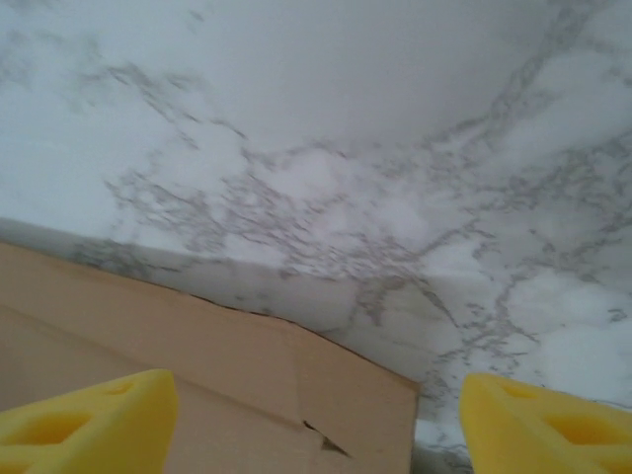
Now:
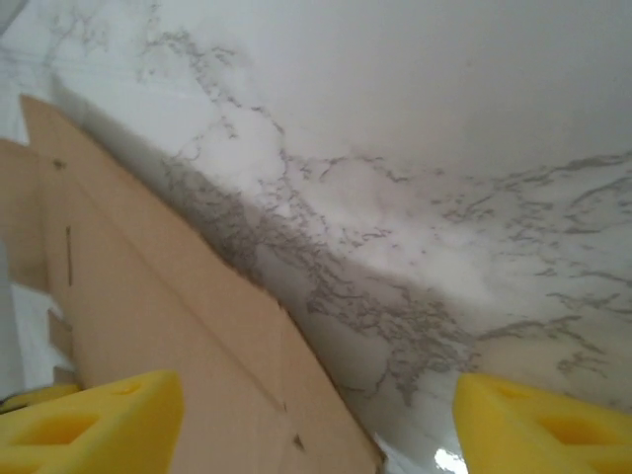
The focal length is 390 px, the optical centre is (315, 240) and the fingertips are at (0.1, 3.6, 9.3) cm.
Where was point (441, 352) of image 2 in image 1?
[397, 273]
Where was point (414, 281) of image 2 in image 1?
[369, 227]
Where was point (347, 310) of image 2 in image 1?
[317, 266]
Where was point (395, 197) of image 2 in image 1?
[346, 169]
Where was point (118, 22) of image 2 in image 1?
[43, 60]
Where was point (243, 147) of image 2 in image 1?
[205, 155]
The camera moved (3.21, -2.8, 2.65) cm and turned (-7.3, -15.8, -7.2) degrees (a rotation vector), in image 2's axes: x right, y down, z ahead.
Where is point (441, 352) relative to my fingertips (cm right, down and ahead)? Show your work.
In image 1: (397, 273)
Lens distortion: small
Without the rotation = (397, 273) rotated by (7.3, 15.8, 7.2) degrees = (516, 242)
Disparity in y = 242 - 352 = -110 px
Pixels from centre = 242 - 240 = 2 px
Depth = (focal length · move down - pixels from centre · move ahead) / disparity = (390 · (-2.8) - 2 · 2.65) / (-110) = (-1092 - 5.3) / (-110) = -1097.3 / (-110) = 10.0 cm
Right of the camera = (x - centre x) · depth / focal length = (441 - 315) · 10.0 / 390 = 3.2 cm
Down from the camera = (y - centre y) · depth / focal length = (352 - 240) · 10.0 / 390 = 2.9 cm
From the fingertips = (right, down, depth) - fingertips = (3.2, 2.9, 10.0) - (0.1, 3.6, 9.3) = (3.1, -0.7, 0.7) cm
Between the fingers? maybe
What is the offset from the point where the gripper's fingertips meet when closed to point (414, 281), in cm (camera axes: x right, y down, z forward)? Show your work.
In image 1: (369, 227)
Lens distortion: small
Without the rotation = (369, 227) rotated by (7.3, 15.8, 7.2) degrees = (492, 188)
Disparity in y = 188 - 281 = -93 px
Pixels from centre = 188 - 240 = -52 px
Depth = (focal length · move down - pixels from centre · move ahead) / disparity = (390 · (-2.8) - (-52) · 2.65) / (-93) = (-1092 - (-137.8)) / (-93) = -954.2 / (-93) = 10.3 cm
Right of the camera = (x - centre x) · depth / focal length = (414 - 315) · 10.3 / 390 = 2.6 cm
Down from the camera = (y - centre y) · depth / focal length = (281 - 240) · 10.3 / 390 = 1.1 cm
From the fingertips = (right, down, depth) - fingertips = (2.6, 1.1, 10.3) - (0.1, 3.6, 9.3) = (2.5, -2.5, 1.0) cm
Between the fingers? no
